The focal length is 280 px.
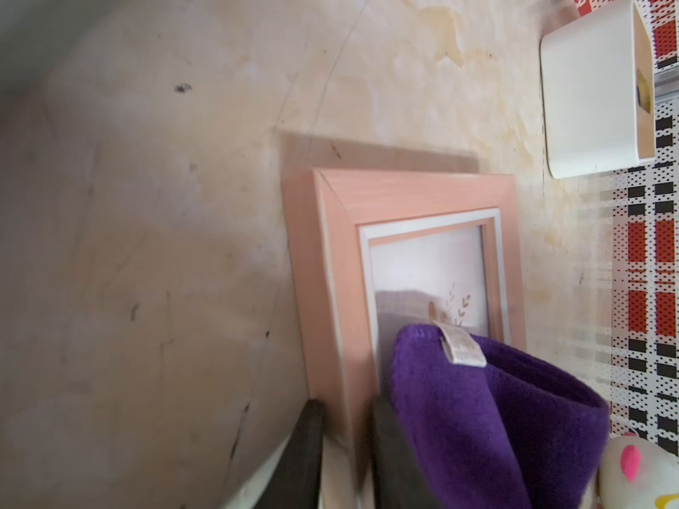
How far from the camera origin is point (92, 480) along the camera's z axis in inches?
2.57

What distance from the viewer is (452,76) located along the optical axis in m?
0.16

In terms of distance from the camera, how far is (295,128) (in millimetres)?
96

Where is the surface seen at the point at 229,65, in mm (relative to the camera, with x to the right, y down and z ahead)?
(-32, -51, 82)

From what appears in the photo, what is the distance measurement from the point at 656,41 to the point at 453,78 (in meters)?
0.60

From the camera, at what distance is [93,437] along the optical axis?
0.214 feet

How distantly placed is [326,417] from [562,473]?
0.10m

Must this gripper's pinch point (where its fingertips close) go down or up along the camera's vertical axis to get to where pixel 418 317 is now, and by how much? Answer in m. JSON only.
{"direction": "up", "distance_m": 0.023}

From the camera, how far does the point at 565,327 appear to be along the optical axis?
30.6cm

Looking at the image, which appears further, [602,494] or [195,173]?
[602,494]

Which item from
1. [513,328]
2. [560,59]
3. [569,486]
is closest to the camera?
[569,486]

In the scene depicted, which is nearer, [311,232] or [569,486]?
[311,232]

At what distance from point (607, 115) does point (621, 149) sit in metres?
0.03

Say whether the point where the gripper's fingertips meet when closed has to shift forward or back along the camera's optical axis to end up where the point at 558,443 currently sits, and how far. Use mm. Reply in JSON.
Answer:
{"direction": "forward", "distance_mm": 19}

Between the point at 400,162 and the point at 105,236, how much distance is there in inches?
4.32

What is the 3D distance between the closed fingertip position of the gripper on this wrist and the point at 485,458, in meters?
0.06

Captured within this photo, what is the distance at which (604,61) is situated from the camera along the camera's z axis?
0.23 m

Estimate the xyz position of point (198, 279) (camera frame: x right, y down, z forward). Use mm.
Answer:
(-39, 6, 78)

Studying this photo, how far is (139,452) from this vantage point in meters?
0.07

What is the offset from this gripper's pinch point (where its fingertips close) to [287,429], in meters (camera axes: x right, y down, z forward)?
(-0.018, 0.006, 0.001)

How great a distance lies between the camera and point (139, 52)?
0.227 feet

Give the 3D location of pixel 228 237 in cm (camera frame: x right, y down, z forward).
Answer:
(-3.2, -0.5, 8.3)

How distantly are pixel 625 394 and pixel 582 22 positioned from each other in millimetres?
630

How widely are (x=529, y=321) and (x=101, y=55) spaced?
28.8 centimetres

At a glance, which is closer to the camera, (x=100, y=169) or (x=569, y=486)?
(x=100, y=169)

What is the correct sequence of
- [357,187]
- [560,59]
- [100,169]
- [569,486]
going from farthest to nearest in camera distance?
[560,59] > [569,486] > [357,187] > [100,169]

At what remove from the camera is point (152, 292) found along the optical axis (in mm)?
72
